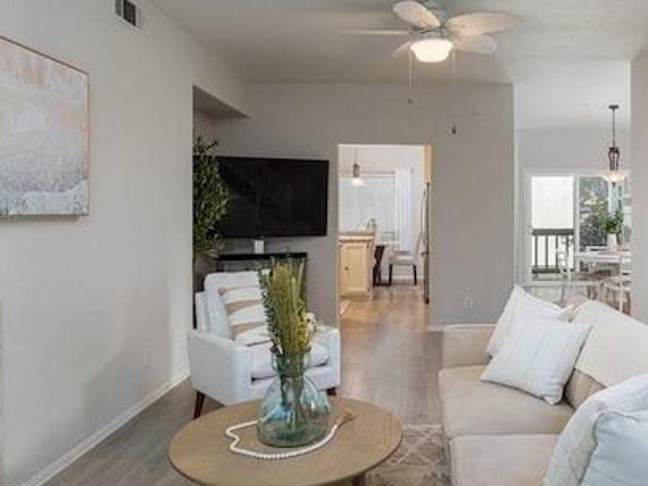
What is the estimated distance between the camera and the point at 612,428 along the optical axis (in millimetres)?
1204

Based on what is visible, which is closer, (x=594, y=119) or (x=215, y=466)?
(x=215, y=466)

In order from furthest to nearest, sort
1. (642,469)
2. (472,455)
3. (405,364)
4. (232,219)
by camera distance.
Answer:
(232,219) > (405,364) > (472,455) > (642,469)

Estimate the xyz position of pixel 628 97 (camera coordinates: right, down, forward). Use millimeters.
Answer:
(3797, -1817, 6273)

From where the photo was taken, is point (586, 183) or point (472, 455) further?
point (586, 183)

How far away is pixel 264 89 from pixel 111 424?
3.91m

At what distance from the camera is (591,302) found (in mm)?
2610

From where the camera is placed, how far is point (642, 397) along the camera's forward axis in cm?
146

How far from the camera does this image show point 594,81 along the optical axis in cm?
554

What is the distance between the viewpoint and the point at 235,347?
10.2 feet

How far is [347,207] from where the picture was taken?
9988mm

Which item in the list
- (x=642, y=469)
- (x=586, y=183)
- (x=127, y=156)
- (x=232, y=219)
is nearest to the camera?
(x=642, y=469)

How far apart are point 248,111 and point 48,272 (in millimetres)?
3660

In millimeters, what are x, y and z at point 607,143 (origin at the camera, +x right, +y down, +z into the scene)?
(4880, -1709, 8723)

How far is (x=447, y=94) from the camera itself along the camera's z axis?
5.84 metres

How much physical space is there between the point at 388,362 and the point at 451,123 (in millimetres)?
2770

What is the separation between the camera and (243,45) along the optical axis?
15.3 feet

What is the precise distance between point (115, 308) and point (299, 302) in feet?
5.92

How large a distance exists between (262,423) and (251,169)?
4.05 meters

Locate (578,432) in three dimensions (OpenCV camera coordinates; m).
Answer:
(0.68, 0.50, 1.38)

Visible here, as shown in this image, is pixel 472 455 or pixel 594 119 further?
pixel 594 119

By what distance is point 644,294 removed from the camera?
446 centimetres

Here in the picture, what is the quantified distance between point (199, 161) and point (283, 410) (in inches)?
130
